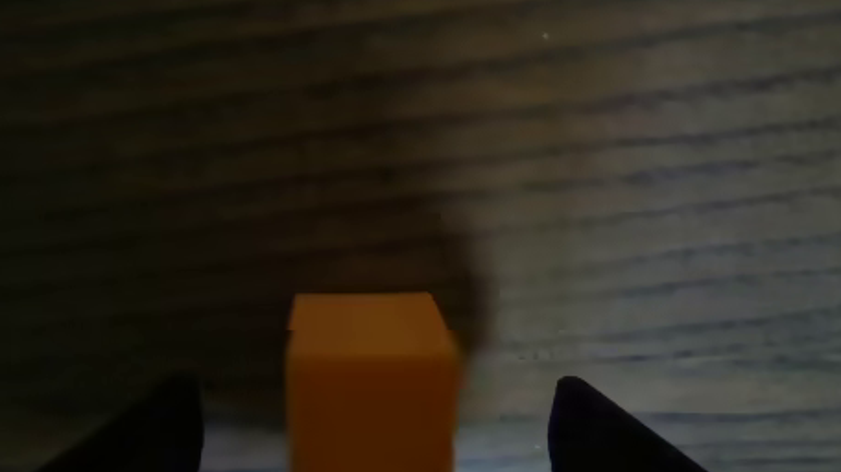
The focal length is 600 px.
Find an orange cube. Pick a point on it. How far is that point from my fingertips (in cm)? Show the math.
Where the fingertips would meet: at (370, 412), depth ≈ 9.6 cm
Orange cube: at (367, 384), depth ≈ 8.9 cm
Ahead = object depth - fingertip depth = 8.9 - 9.6 = -0.7 cm
Right of the fingertips ≈ 0.0 cm
Down from the fingertips ≈ -0.7 cm
Total distance = sqrt(ahead^2 + right^2 + down^2) = sqrt((-0.7)^2 + 0.0^2 + (-0.7)^2) = 1.0 cm
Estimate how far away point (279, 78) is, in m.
0.105
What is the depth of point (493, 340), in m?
0.117
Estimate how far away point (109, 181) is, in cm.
10.6
